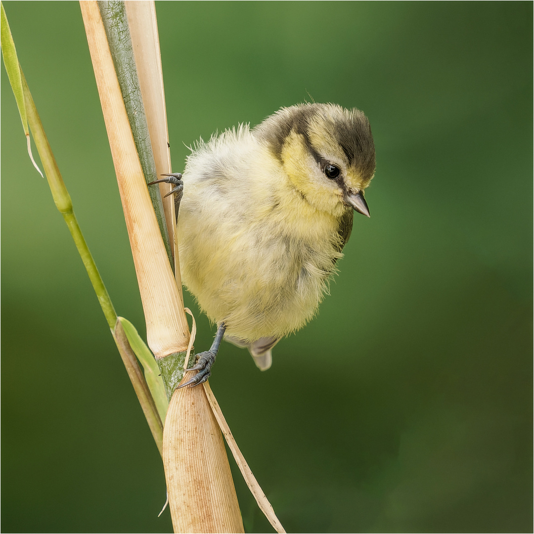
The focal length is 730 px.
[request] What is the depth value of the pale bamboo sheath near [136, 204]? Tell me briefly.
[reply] Roughly 0.158 m.
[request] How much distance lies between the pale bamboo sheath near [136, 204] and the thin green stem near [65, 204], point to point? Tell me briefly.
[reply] roughly 0.015 m
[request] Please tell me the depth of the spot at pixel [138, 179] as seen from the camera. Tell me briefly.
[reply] Approximately 0.157 m.
